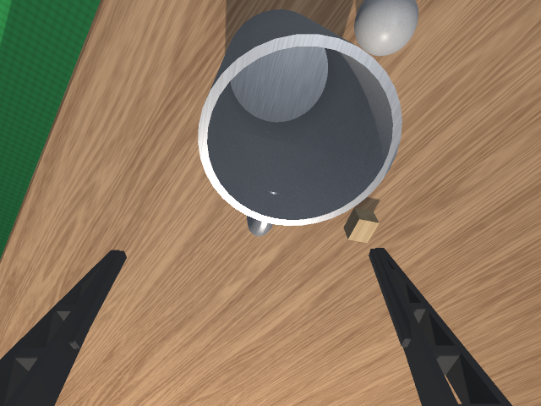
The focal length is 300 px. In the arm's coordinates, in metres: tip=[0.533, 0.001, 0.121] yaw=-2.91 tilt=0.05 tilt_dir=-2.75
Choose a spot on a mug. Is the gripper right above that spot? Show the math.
Mug: at (297, 123)
Where the gripper would land: (250, 130)
Error right in the image ≈ 0.032 m
Error up in the image ≈ 0.010 m
Image right, in the arm's axes = (cos(yaw), sin(yaw)) = (cos(-2.91), sin(-2.91)) = (-0.973, -0.230)
Image up, in the arm's axes = (-sin(yaw), cos(yaw)) = (0.230, -0.973)
Move = error right · image right + error up · image up = 0.032 · (-0.973, -0.230) + 0.010 · (0.230, -0.973) = (-0.029, -0.017) m
New position = tip + move = (0.533, 0.001) + (-0.029, -0.017) = (0.504, -0.016) m
Distance to move = √((-0.029)² + (-0.017)²) = 0.034 m
Lined up (within 0.02 m)? 0.034 ≥ 0.02, so no
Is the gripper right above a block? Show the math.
Block: at (361, 225)
Where the gripper would land: (250, 130)
Error right in the image ≈ 0.089 m
Error up in the image ≈ -0.080 m
Image right, in the arm's axes = (cos(yaw), sin(yaw)) = (cos(-2.91), sin(-2.91)) = (-0.973, -0.230)
Image up, in the arm's axes = (-sin(yaw), cos(yaw)) = (0.230, -0.973)
Move = error right · image right + error up · image up = 0.089 · (-0.973, -0.230) + (-0.080) · (0.230, -0.973) = (-0.105, 0.057) m
New position = tip + move = (0.533, 0.001) + (-0.105, 0.057) = (0.428, 0.058) m
Distance to move = √((-0.105)² + 0.057²) = 0.119 m
Lined up (within 0.02 m)? 0.119 ≥ 0.02, so no
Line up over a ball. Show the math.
Ball: at (385, 25)
Where the gripper would land: (250, 130)
Error right in the image ≈ 0.072 m
Error up in the image ≈ 0.067 m
Image right, in the arm's axes = (cos(yaw), sin(yaw)) = (cos(-2.91), sin(-2.91)) = (-0.973, -0.230)
Image up, in the arm's axes = (-sin(yaw), cos(yaw)) = (0.230, -0.973)
Move = error right · image right + error up · image up = 0.072 · (-0.973, -0.230) + 0.067 · (0.230, -0.973) = (-0.055, -0.082) m
New position = tip + move = (0.533, 0.001) + (-0.055, -0.082) = (0.478, -0.081) m
Distance to move = √((-0.055)² + (-0.082)²) = 0.099 m
Lined up before moving (within 0.02 m)? 0.099 ≥ 0.02, so no
